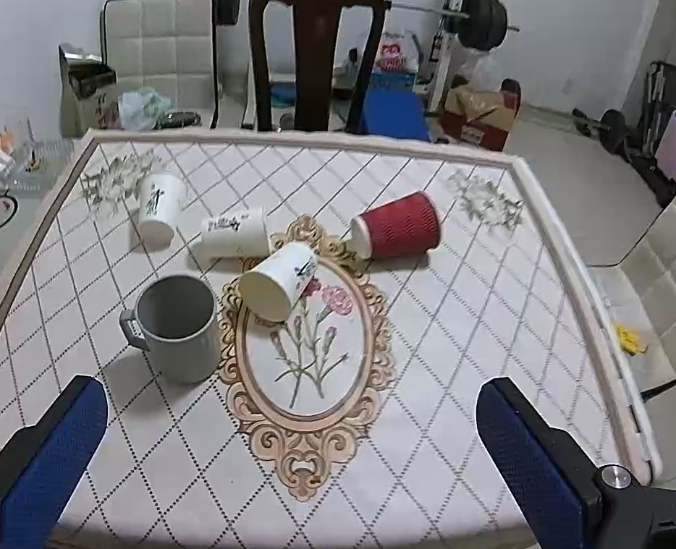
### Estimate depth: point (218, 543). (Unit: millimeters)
366

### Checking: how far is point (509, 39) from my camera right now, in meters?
2.30

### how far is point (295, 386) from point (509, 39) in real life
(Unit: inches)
103

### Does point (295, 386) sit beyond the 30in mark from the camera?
no

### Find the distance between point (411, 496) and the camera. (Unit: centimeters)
42

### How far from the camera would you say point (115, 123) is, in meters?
1.15

